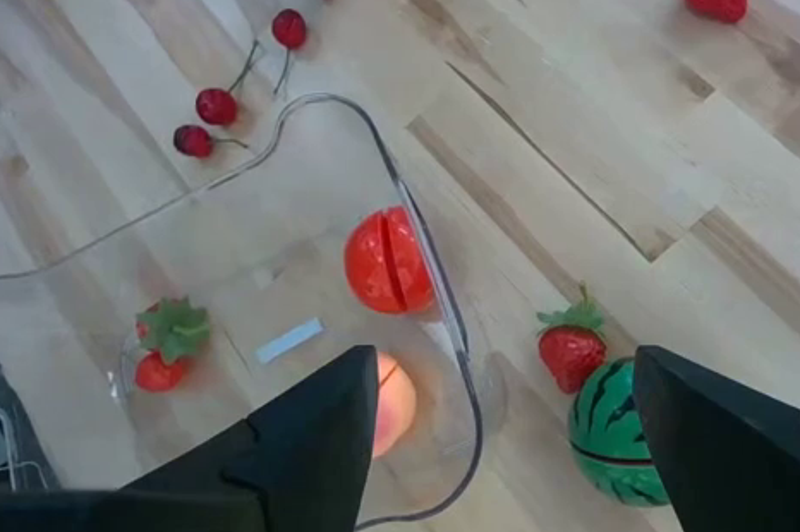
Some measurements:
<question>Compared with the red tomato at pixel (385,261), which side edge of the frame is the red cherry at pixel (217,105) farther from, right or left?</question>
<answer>right</answer>
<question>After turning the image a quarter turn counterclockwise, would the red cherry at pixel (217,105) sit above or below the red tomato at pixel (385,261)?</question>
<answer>below</answer>
